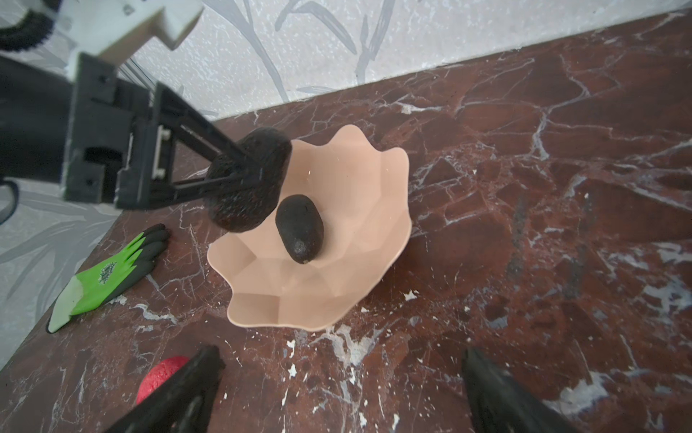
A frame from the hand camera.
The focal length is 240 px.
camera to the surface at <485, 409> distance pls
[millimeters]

Approx. 80mm

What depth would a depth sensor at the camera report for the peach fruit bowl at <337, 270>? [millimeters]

Approx. 283mm

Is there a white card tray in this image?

No

